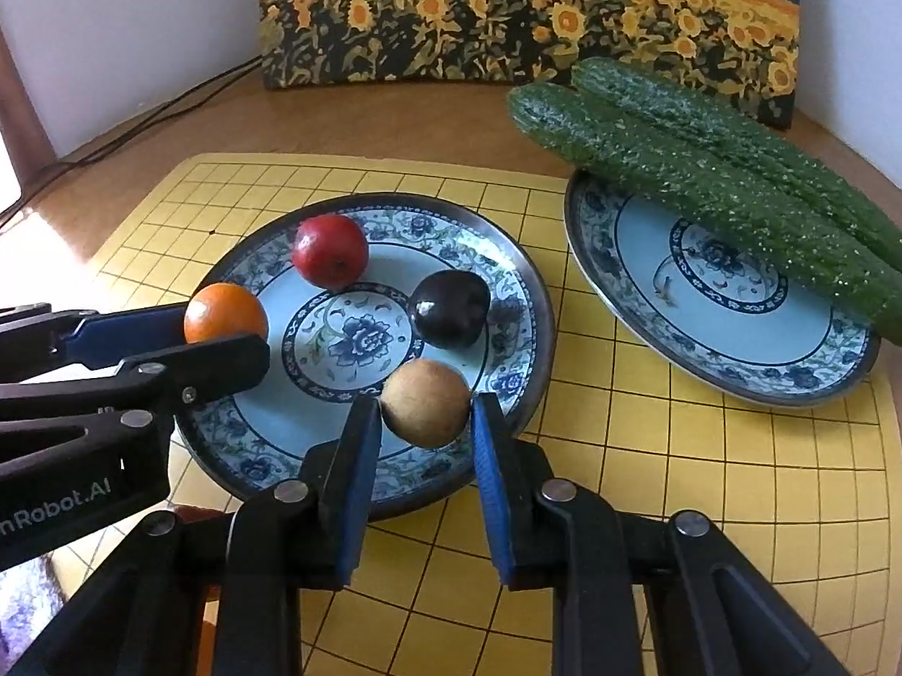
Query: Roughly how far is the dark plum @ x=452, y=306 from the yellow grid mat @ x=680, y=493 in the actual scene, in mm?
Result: 102 mm
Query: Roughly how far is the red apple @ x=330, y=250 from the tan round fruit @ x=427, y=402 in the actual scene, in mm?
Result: 82 mm
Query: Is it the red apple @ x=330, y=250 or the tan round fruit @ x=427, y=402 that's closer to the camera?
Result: the tan round fruit
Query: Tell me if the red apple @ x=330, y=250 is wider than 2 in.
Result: nope
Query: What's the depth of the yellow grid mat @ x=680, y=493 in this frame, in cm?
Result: 11.9 cm
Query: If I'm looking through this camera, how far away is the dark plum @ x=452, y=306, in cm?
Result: 14.8 cm
